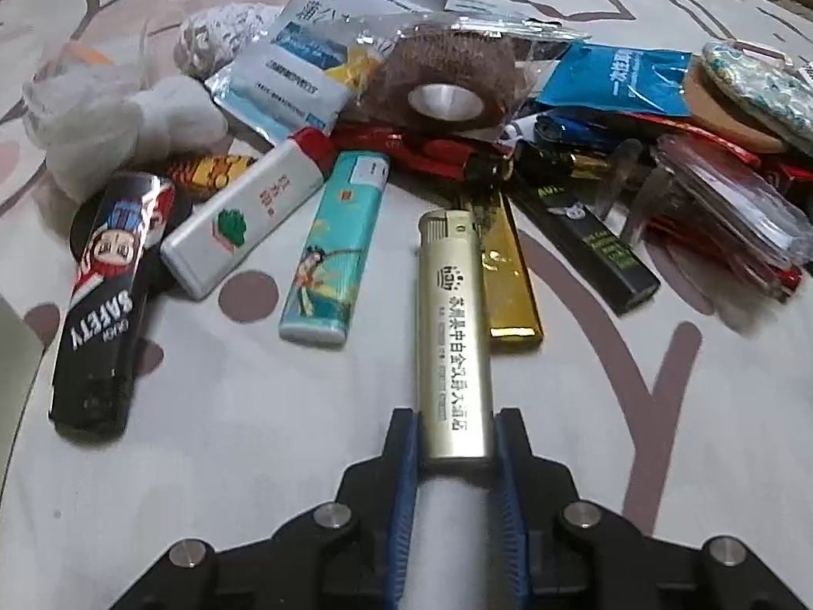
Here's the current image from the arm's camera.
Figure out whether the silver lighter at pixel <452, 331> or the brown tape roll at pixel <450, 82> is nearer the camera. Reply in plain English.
Of the brown tape roll at pixel <450, 82> and the silver lighter at pixel <452, 331>, nearest the camera position is the silver lighter.
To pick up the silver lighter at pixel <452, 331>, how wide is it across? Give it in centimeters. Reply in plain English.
The real width of the silver lighter at pixel <452, 331> is roughly 2.0cm.
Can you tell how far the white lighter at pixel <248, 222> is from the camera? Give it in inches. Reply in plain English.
The estimated depth of the white lighter at pixel <248, 222> from the camera is 5.9in.
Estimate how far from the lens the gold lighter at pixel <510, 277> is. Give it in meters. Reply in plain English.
The gold lighter at pixel <510, 277> is at a depth of 0.151m.
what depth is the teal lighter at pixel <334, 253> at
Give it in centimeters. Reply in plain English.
The distance from the camera to the teal lighter at pixel <334, 253> is 14.8cm.
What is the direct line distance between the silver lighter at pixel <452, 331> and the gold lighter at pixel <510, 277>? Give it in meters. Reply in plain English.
Straight-line distance, the silver lighter at pixel <452, 331> to the gold lighter at pixel <510, 277>: 0.032m.
